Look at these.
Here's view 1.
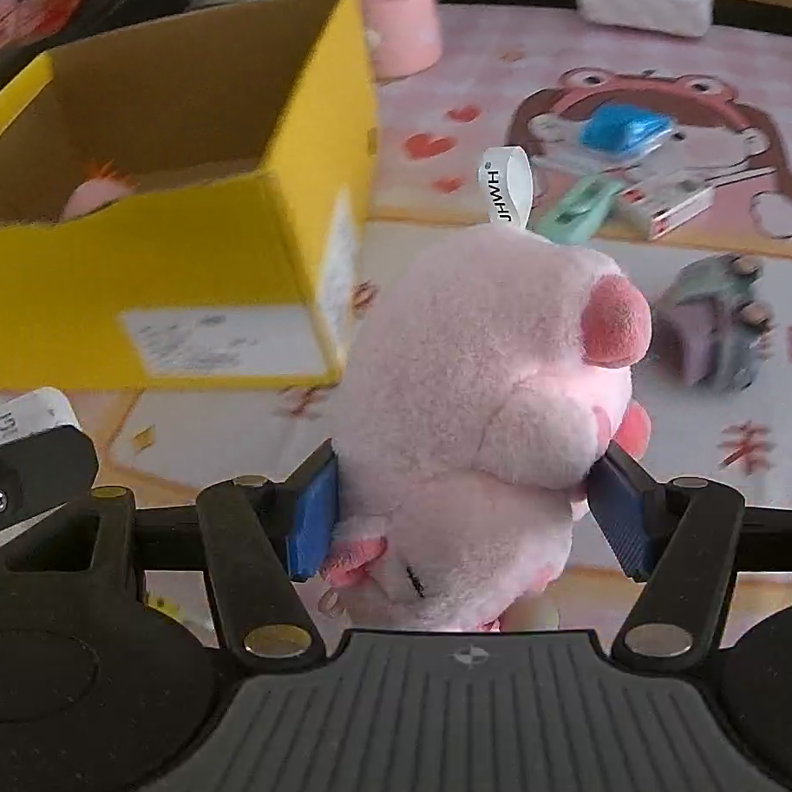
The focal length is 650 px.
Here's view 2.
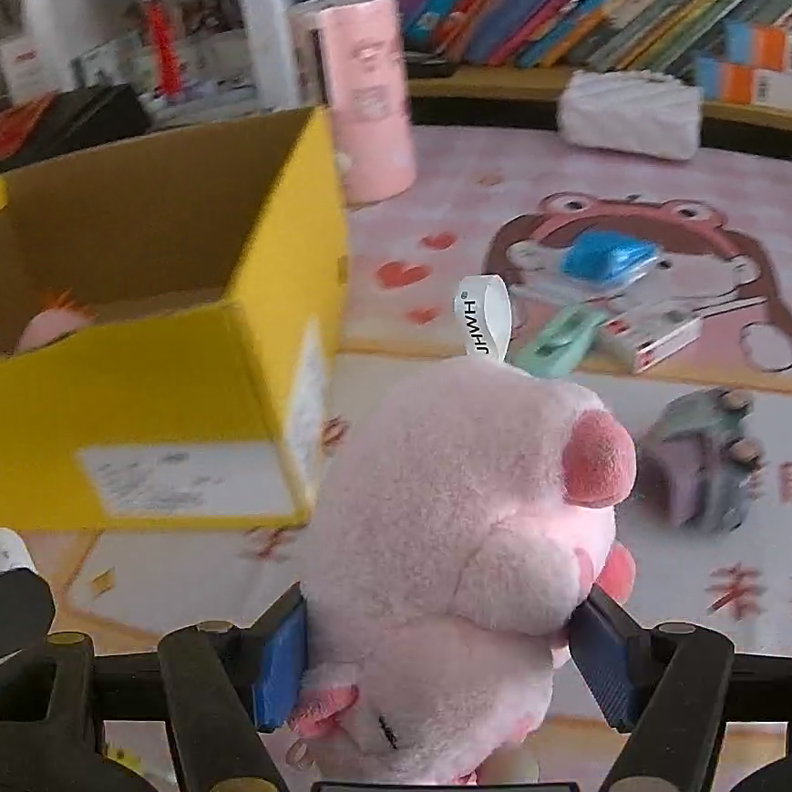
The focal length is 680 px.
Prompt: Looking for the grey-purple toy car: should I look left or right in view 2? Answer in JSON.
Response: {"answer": "right"}

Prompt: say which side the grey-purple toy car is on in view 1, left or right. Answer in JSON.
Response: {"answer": "right"}

